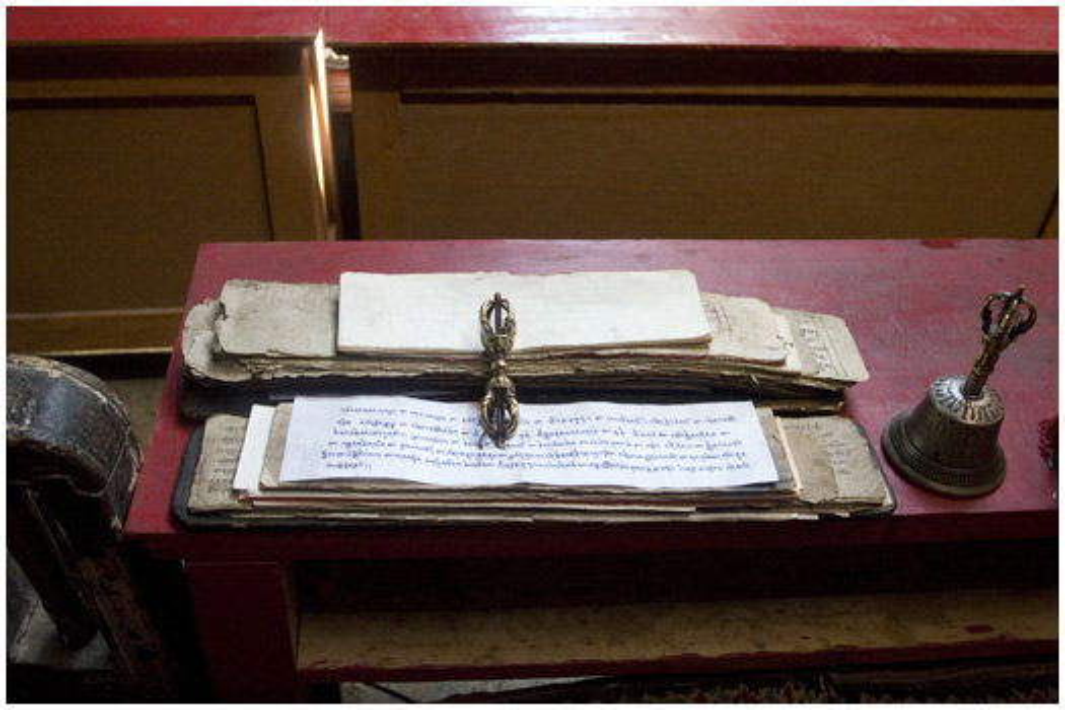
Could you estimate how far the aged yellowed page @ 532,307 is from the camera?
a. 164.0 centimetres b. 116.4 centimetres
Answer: b. 116.4 centimetres
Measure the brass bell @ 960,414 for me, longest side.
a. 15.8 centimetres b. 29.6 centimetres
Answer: a. 15.8 centimetres
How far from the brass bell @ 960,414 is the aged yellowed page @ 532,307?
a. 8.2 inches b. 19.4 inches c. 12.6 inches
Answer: c. 12.6 inches
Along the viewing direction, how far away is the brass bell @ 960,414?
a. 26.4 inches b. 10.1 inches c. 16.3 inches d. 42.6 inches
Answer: d. 42.6 inches
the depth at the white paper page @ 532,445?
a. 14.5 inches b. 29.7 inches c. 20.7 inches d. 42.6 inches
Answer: d. 42.6 inches
